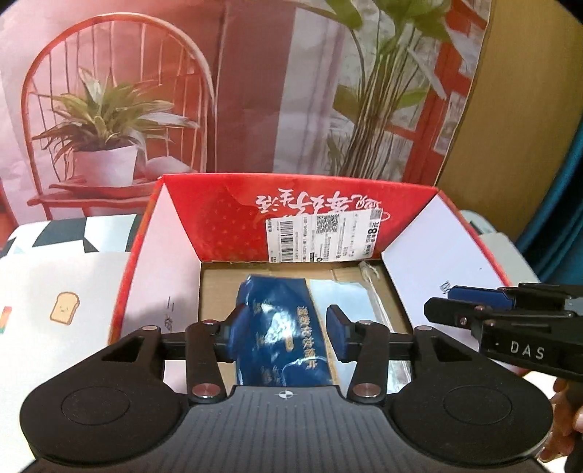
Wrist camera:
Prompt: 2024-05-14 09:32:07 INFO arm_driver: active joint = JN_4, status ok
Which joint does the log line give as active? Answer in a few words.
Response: JN_4

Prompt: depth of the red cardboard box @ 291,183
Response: ~0.258m

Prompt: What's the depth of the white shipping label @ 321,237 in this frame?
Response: ~0.306m

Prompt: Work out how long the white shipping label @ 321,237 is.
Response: ~0.133m

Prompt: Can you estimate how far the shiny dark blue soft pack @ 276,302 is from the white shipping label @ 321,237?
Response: ~0.098m

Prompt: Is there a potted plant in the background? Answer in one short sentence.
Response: Yes, there is a plant in a white pot.

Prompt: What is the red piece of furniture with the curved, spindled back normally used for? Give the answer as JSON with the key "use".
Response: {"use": "sitting on"}

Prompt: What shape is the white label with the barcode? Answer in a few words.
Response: A rectangle

